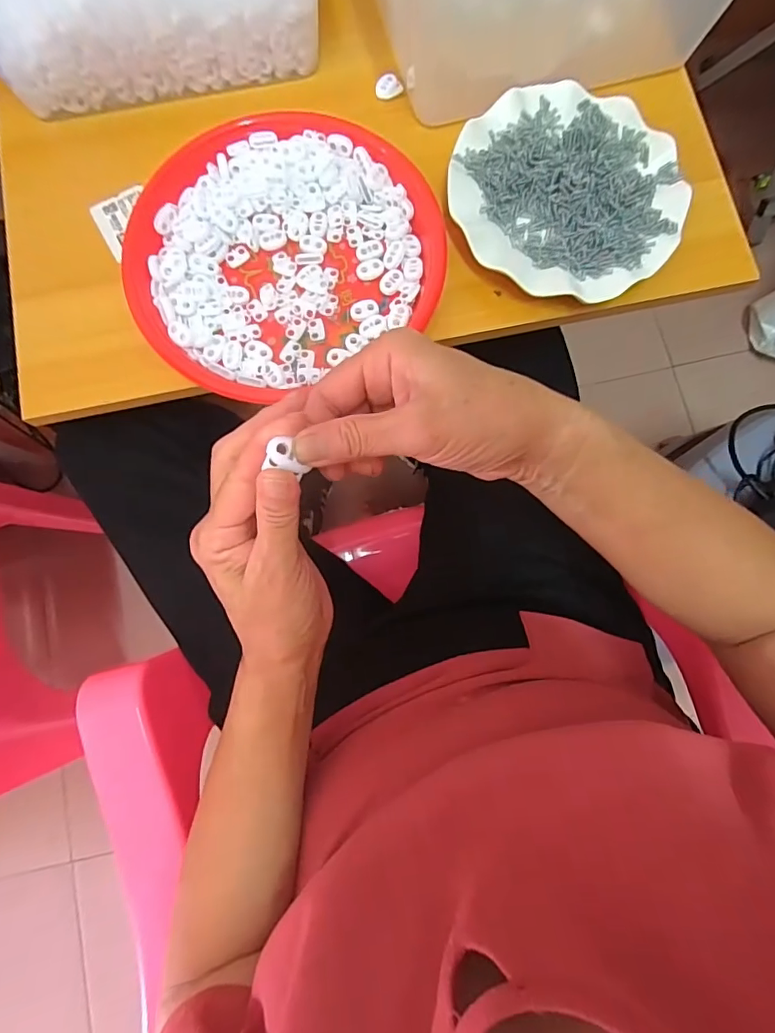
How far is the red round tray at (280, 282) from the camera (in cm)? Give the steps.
Edge pixels: (121, 258), (448, 258)
Actual size ≈ 25.9 cm
Apparent size = 448 - 121 = 327 px
Focal length ≈ 490 px
Distance = focal length * actual size / apparent size = 490 * 25.9 / 327 = 38.8 cm
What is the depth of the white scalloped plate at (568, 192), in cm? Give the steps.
Edge pixels: (446, 192), (692, 192)
Actual size ≈ 19.6 cm
Apparent size = 692 - 446 = 246 px
Distance = focal length * actual size / apparent size = 490 * 19.6 / 246 = 39.0 cm
